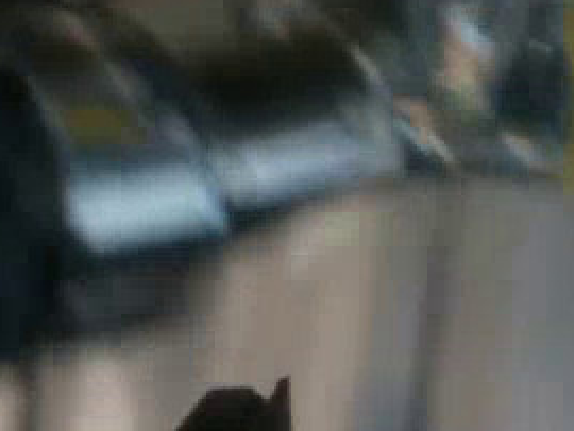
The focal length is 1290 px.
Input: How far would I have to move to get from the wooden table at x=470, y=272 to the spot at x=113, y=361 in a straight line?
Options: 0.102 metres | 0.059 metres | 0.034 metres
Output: 0.059 metres
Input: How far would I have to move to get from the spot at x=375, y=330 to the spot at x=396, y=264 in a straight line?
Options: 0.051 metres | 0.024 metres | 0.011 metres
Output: 0.011 metres
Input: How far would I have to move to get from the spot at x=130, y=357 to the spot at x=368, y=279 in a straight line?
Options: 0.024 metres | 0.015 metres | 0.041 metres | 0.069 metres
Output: 0.041 metres
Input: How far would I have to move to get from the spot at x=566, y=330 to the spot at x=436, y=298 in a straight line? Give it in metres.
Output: 0.020 metres
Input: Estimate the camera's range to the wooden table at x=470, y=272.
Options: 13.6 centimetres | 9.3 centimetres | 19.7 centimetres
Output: 19.7 centimetres
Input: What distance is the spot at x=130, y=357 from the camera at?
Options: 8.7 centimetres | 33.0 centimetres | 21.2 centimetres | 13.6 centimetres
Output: 21.2 centimetres
